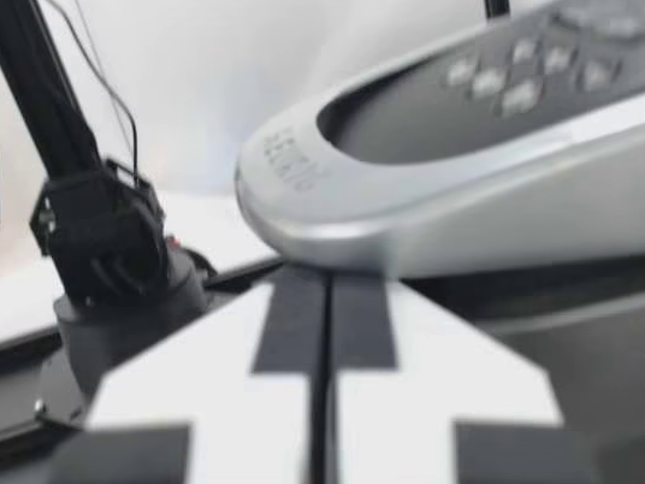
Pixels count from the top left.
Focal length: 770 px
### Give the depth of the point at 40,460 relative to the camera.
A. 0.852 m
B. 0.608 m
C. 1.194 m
B

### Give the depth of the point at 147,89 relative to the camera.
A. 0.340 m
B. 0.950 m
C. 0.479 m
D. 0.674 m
B

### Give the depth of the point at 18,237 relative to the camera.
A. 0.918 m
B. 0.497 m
A

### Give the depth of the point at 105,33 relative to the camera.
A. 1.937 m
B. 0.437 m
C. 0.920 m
C

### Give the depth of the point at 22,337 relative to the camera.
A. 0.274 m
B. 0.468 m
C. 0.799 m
C

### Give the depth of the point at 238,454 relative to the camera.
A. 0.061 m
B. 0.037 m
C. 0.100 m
A

